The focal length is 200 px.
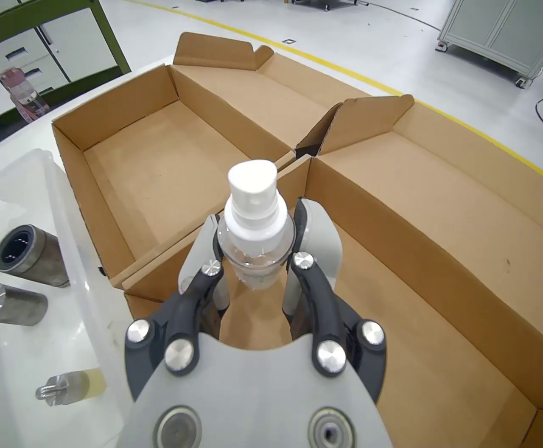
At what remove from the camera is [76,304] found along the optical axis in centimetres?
21.8

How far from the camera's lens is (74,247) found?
146mm

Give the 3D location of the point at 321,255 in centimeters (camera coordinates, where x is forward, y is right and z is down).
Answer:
(10.0, 2.8, 2.0)

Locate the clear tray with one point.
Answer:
(73, 237)

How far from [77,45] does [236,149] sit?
191.9cm

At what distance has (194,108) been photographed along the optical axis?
359 mm

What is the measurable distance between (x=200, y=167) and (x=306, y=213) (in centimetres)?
23.5

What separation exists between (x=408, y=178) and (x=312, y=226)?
0.18 metres

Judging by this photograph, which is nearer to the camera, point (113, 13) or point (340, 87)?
point (340, 87)

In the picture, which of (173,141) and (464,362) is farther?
(173,141)

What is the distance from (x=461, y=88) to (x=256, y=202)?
207.9 centimetres

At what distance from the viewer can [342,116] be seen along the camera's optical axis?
19.9cm

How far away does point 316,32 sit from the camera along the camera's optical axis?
1.90 m

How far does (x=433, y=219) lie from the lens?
172 mm

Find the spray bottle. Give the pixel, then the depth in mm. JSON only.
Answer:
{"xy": [255, 211], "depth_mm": 80}

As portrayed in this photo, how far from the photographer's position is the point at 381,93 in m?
1.30

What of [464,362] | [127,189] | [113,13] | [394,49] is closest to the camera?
[464,362]

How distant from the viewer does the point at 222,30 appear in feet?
6.83

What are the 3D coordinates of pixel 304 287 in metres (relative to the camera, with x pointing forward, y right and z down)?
(0.080, 0.016, 0.029)
